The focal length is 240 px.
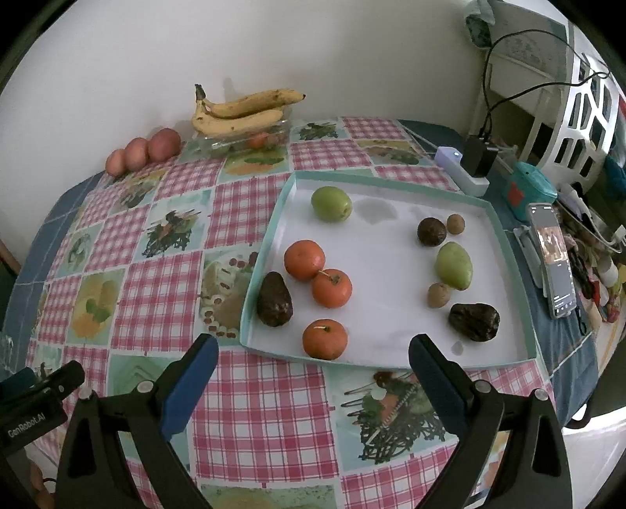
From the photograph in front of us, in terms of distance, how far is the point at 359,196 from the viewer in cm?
31.1

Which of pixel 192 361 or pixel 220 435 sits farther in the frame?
pixel 220 435

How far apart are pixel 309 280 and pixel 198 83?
516 millimetres

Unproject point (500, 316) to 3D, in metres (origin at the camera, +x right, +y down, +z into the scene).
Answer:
(0.214, 0.054, 0.206)

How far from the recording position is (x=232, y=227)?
0.961ft

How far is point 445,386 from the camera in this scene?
0.223 feet

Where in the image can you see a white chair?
[587, 114]

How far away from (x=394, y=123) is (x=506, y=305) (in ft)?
1.507

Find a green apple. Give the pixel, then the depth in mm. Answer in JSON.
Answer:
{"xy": [331, 203], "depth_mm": 260}

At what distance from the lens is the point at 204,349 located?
0.091 m

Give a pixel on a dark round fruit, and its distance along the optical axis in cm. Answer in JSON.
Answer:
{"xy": [431, 231], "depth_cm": 24.3}

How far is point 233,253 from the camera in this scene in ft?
0.880

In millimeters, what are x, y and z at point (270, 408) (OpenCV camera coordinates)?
(-35, 117, 175)

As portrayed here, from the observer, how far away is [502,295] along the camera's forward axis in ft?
0.721

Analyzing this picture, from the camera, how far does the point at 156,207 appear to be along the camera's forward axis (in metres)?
0.325

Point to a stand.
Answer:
(536,260)

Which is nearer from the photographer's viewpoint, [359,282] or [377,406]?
[377,406]

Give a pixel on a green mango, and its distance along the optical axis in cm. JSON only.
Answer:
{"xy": [454, 265], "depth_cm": 21.1}

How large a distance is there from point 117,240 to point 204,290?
220 mm

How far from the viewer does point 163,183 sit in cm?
36.0

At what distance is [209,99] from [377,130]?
0.388 metres

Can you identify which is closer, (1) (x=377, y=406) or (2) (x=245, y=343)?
(1) (x=377, y=406)

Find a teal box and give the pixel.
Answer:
[532, 188]
